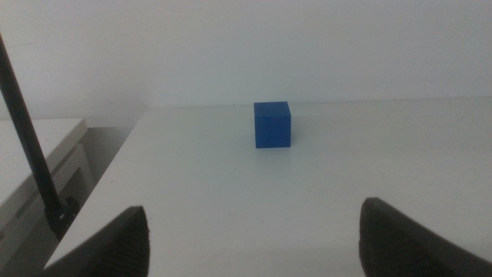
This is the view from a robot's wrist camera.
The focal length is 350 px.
Where does the blue cube sit, left or right, with respect to the gripper? Tell me briefly. I'm going with right.
What direction, left or right, puts the gripper in line with the thin black rod? Tell me briefly. Left, no doubt.
Compute the distance along the gripper's forward axis from the finger tips to the thin black rod. [metres] Tell me briefly. 0.317 m forward.
If the gripper moves 0.18 m in the direction it points, is it still short of the blue cube, or not? True or false? true
